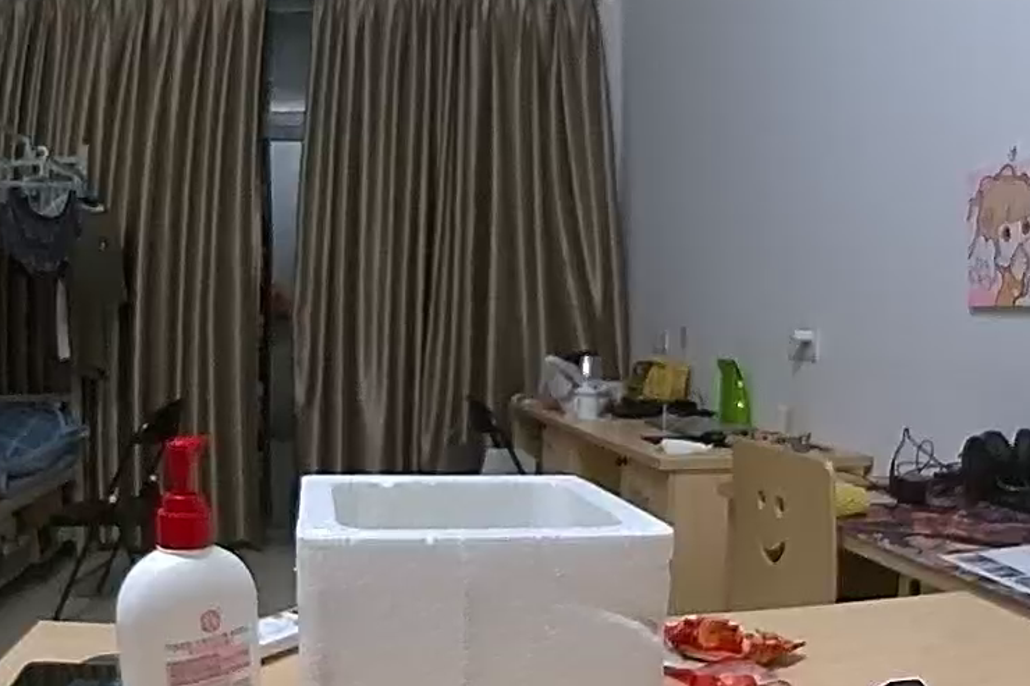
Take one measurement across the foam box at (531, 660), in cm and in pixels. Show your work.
Physical size ~ 17.1 cm
Endpoints: (299, 660), (663, 660)
Size in the image = 663 - 299 = 364 px
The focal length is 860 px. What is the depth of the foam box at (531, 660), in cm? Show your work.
Distance from the camera = focal length * physical size / size in the image = 860 * 17.1 / 364 = 40.4 cm
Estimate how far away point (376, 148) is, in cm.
366.8
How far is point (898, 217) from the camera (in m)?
1.840
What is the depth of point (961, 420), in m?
1.633
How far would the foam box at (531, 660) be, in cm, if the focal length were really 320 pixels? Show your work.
Distance from the camera = focal length * physical size / size in the image = 320 * 17.1 / 364 = 15.0 cm
